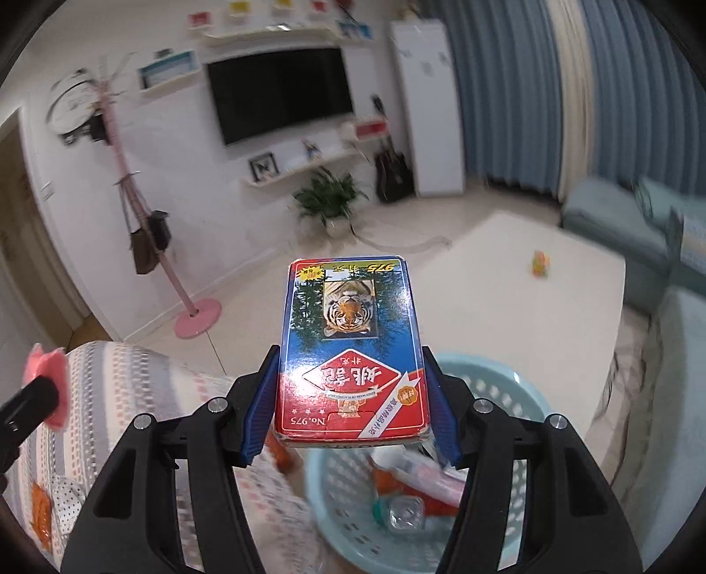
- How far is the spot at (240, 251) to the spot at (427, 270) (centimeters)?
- 139.9 centimeters or so.
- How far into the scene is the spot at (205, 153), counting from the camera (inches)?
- The spot at (205, 153) sits about 53.6 inches away.
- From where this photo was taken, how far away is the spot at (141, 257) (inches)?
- The camera is 43.3 inches from the spot at (141, 257).
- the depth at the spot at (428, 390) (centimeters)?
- Looks like 9.5 centimeters.
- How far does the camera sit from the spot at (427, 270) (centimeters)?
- Roughly 86.0 centimeters.
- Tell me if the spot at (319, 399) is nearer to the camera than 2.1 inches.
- no
